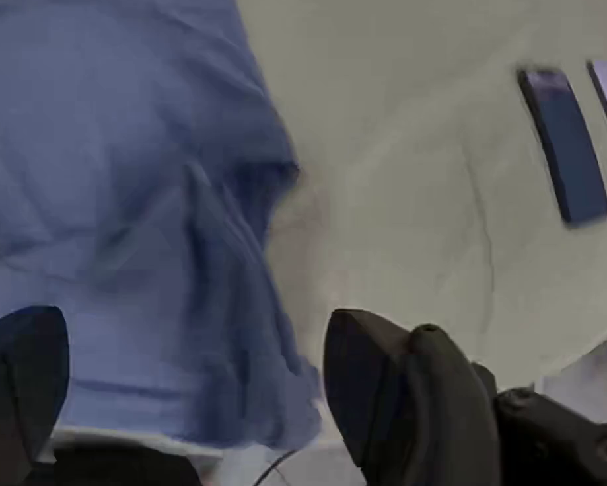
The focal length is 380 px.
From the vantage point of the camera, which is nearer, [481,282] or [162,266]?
[162,266]

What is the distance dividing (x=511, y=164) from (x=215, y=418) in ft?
0.939

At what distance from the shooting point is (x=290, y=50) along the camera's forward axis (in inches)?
10.20

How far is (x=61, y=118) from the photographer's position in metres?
0.198

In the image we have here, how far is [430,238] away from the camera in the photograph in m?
0.258

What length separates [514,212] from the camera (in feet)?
0.924

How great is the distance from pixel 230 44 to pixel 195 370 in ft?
0.730

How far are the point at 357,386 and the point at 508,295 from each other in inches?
8.61

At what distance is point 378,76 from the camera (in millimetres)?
273

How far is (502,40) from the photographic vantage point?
31.9 cm

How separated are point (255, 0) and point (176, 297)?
0.238 m

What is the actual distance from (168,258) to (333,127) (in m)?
0.142

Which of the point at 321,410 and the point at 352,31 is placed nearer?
the point at 321,410

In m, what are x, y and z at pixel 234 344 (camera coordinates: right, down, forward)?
(-0.037, 0.059, 0.213)

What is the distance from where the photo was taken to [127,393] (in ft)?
0.649

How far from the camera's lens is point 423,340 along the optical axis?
0.289 feet

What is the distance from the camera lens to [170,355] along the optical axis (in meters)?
0.204

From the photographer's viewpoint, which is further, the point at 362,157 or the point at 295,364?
the point at 362,157

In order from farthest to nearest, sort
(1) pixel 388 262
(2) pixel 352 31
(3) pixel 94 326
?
(2) pixel 352 31, (1) pixel 388 262, (3) pixel 94 326

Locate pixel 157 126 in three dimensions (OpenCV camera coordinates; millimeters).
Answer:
(-94, -74, 221)

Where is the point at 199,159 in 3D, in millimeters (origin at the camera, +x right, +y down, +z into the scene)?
(-65, -52, 225)

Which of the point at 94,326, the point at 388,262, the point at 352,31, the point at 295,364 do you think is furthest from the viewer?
the point at 352,31

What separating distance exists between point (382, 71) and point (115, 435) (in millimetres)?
318
